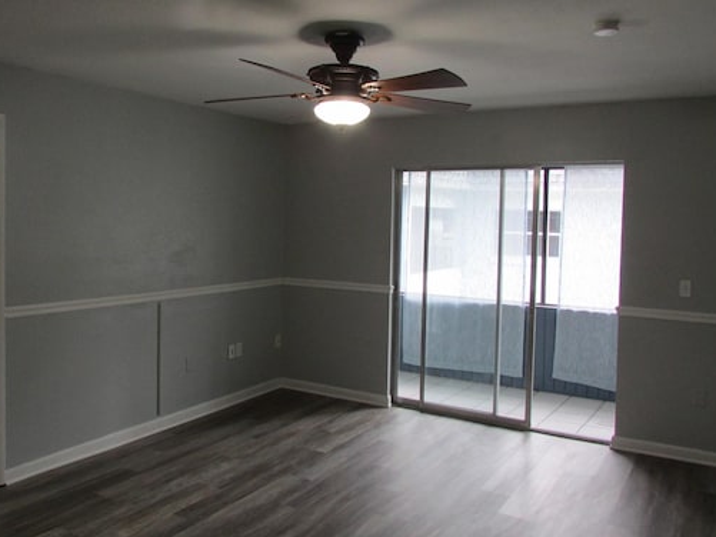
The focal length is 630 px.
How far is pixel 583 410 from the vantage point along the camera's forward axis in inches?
213

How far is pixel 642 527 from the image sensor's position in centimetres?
335

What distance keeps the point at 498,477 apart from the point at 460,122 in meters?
2.63

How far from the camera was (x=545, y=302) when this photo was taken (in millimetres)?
5710

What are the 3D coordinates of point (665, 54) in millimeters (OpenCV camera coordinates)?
(1518, -1057, 3093)

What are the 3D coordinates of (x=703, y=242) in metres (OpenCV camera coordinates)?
(2.27, -0.18, 4.17)

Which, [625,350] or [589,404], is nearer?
[625,350]

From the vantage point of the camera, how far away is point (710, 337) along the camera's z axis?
419 centimetres

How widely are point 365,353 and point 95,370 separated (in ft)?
7.30

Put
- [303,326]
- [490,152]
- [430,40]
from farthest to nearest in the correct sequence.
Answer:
[303,326] > [490,152] > [430,40]

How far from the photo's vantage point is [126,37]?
2.93m

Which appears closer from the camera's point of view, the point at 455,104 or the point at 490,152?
the point at 455,104

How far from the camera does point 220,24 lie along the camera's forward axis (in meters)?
2.70

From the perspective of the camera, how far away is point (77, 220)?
3968 millimetres

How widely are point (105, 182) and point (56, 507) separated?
1988 mm

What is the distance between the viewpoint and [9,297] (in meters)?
3.60

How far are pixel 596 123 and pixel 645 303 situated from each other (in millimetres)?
1301

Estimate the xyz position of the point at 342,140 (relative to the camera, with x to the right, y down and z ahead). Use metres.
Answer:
(-0.14, -1.12, 5.44)

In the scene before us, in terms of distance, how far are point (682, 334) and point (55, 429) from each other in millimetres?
4097

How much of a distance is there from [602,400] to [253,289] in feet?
10.7

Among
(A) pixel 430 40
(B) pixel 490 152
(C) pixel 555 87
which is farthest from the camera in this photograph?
(B) pixel 490 152

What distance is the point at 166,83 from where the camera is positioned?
395 cm

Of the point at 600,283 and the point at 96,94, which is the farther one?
the point at 600,283
